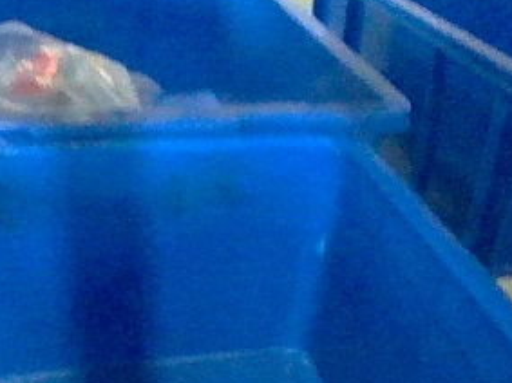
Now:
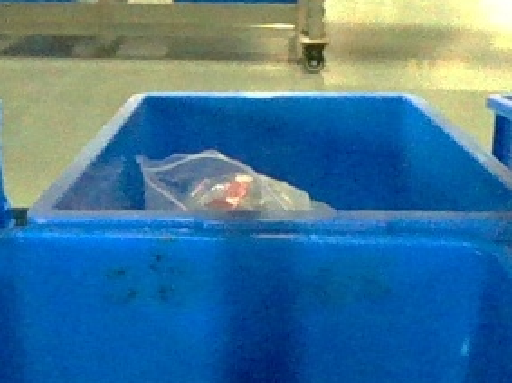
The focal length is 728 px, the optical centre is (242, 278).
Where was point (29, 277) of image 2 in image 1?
out of view
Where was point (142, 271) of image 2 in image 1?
out of view
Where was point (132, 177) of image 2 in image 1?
out of view
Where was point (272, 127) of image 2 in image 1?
out of view
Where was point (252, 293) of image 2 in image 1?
[96, 208]
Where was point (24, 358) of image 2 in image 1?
out of view
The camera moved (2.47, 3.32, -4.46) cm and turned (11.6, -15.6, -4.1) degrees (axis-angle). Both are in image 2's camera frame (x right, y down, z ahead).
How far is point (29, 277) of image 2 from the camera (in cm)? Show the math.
Same point in image 1: out of view, so can't triangulate
Estimated depth ≈ 45.2 cm
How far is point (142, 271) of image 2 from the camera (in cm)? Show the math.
Same point in image 1: out of view, so can't triangulate
Estimated depth ≈ 45.3 cm
